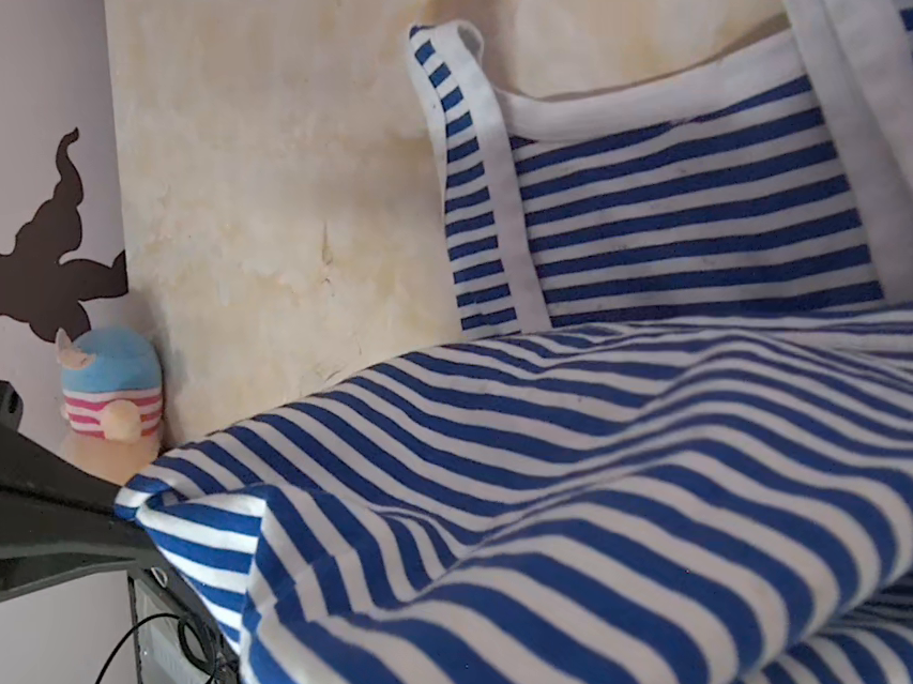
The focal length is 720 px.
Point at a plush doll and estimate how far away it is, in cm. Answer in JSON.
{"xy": [106, 361], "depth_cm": 54.6}
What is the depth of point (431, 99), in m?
0.296
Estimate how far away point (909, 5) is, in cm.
17.6
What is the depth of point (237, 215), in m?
0.470
